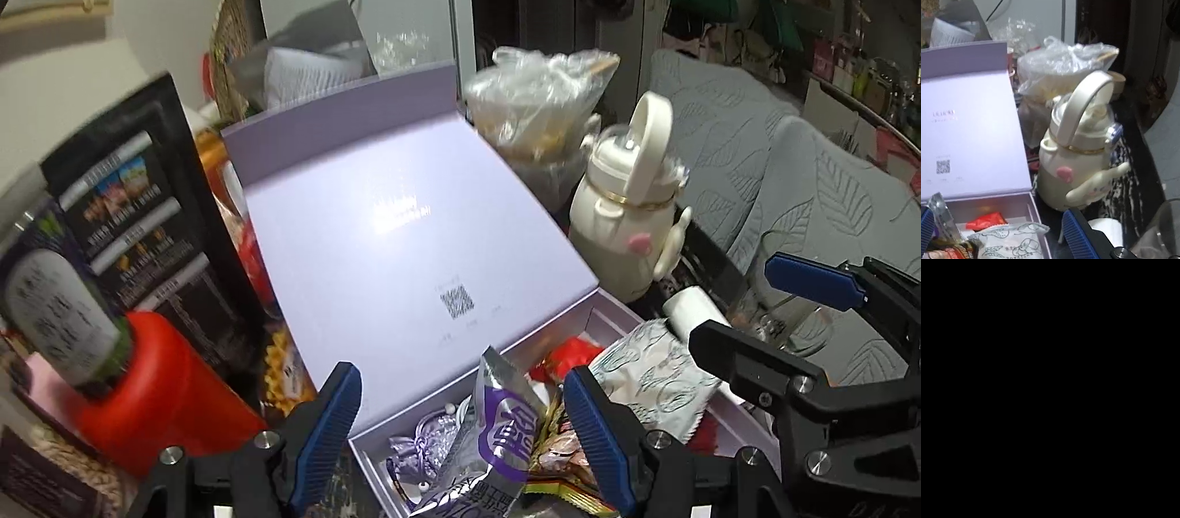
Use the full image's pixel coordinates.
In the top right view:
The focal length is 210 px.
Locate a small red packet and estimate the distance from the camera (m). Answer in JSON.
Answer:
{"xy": [987, 221], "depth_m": 0.219}

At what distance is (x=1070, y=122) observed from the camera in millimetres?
215

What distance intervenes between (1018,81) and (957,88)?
0.104m

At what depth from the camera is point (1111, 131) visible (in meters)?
0.234

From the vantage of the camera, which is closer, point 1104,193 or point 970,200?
point 970,200

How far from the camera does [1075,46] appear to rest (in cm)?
35.5

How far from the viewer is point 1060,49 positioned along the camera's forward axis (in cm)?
35.1

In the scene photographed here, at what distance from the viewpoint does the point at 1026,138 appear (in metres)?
0.408

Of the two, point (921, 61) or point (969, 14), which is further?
point (969, 14)

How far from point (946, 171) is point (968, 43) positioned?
21.3 cm

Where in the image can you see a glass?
(1174, 236)

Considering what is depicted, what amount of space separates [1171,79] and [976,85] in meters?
2.201

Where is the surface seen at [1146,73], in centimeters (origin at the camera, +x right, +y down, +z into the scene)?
(146.1, -83.6, 284.4)

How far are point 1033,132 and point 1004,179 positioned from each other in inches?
6.15

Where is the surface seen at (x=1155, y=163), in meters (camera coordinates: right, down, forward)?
(0.383, 0.105, 0.685)

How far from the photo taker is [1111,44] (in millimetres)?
3354

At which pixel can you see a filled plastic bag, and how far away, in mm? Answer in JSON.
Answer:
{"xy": [1064, 65], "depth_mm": 331}

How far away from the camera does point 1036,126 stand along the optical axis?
1.284ft

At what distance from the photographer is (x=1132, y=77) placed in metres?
3.307

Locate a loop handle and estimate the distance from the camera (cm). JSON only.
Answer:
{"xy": [1081, 108], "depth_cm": 20.4}

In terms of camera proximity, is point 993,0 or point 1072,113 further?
point 993,0

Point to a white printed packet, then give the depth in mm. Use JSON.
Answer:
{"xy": [1016, 257], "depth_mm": 151}
